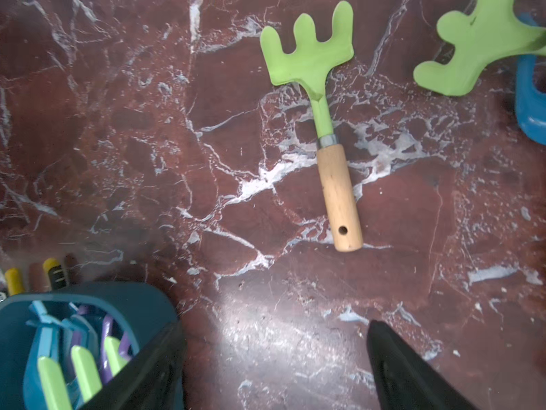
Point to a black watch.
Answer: I don't see a black watch.
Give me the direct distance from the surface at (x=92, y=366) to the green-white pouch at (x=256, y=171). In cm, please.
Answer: I don't see the green-white pouch anywhere in the frame.
Locate a green rake and estimate the distance from the camera (cm).
Answer: (x=325, y=124), 19.0 centimetres
